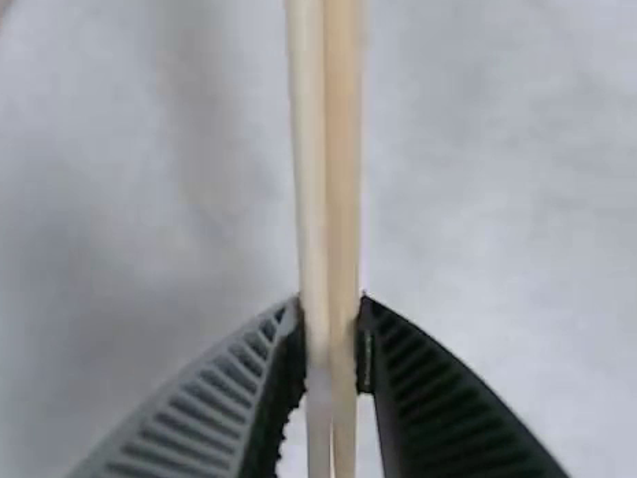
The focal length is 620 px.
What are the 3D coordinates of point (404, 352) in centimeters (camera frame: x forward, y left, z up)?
(11.7, -1.6, -2.1)

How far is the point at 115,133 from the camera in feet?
0.543

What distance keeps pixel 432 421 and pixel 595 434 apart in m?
0.117

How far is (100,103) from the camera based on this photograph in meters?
0.162

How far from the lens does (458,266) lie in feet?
0.566

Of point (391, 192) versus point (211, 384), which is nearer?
point (211, 384)

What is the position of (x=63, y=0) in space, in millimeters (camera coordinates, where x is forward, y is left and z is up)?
(151, 62, 58)

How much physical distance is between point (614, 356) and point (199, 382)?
0.128 metres

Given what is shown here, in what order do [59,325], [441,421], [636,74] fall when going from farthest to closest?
[59,325]
[636,74]
[441,421]

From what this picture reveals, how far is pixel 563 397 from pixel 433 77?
10.5cm

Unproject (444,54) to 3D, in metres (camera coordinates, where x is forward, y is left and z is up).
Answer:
(0.148, -0.031, 0.045)

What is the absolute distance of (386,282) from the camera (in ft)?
0.581

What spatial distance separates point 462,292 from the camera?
17.6cm

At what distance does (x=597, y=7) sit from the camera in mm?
140

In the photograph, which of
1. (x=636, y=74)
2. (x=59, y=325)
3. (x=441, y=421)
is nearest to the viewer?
(x=441, y=421)

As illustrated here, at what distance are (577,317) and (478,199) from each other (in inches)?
1.83

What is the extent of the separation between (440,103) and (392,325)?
6.0cm

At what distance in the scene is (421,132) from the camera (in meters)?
0.157

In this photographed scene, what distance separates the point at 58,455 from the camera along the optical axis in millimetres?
220

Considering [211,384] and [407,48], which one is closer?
[211,384]

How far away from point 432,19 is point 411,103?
21 millimetres

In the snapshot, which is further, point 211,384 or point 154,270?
point 154,270

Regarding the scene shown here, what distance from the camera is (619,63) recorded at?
14.5 centimetres
